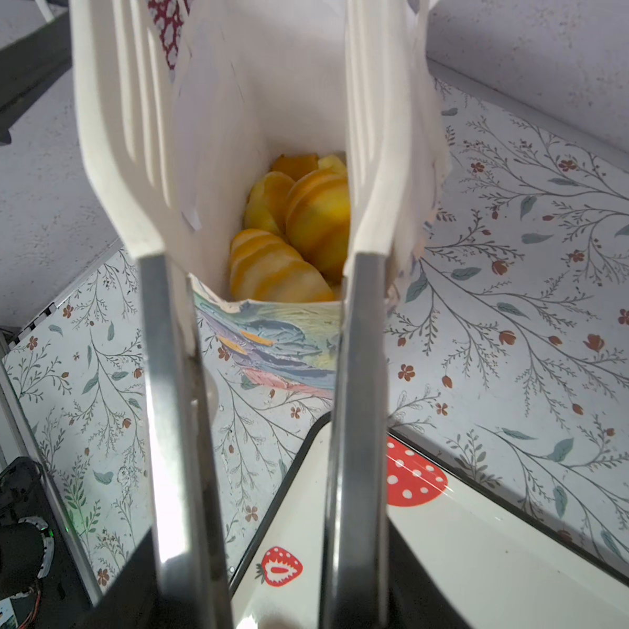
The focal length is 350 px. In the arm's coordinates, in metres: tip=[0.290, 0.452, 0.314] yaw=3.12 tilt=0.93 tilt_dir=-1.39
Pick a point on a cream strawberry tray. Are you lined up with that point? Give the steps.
Cream strawberry tray: pixel (509, 577)
Where the gripper would land if lowered straight down: (344, 488)
Offset right in the picture: about 0.130 m
Offset up in the picture: about -0.064 m
Picture right, in the arm's axes = (cos(yaw), sin(yaw)) = (cos(3.12), sin(3.12)) = (-1.000, 0.022)
Picture up, in the arm's axes = (-sin(yaw), cos(yaw)) = (-0.022, -1.000)
Move = offset right * picture right + offset up * picture up = 0.130 * (-1.000, 0.022) + (-0.064) * (-0.022, -1.000) = (-0.129, 0.067) m
New position = tip + move = (0.290, 0.452) + (-0.129, 0.067) = (0.161, 0.519) m
Length of the move = sqrt((-0.129)^2 + 0.067^2) = 0.145 m
Lined up (within 0.02 m)? 0.145 >= 0.02, so no
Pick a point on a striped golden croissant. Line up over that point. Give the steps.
Striped golden croissant: pixel (272, 273)
Where the gripper would land if lowered straight down: (344, 488)
Offset right in the picture: about -0.023 m
Offset up in the picture: about 0.122 m
Picture right, in the arm's axes = (cos(yaw), sin(yaw)) = (cos(3.12), sin(3.12)) = (-1.000, 0.022)
Picture up, in the arm's axes = (-sin(yaw), cos(yaw)) = (-0.022, -1.000)
Move = offset right * picture right + offset up * picture up = -0.023 * (-1.000, 0.022) + 0.122 * (-0.022, -1.000) = (0.020, -0.123) m
New position = tip + move = (0.290, 0.452) + (0.020, -0.123) = (0.310, 0.329) m
Length of the move = sqrt(0.020^2 + (-0.123)^2) = 0.125 m
Lined up already (within 0.02 m)? 0.125 >= 0.02, so no
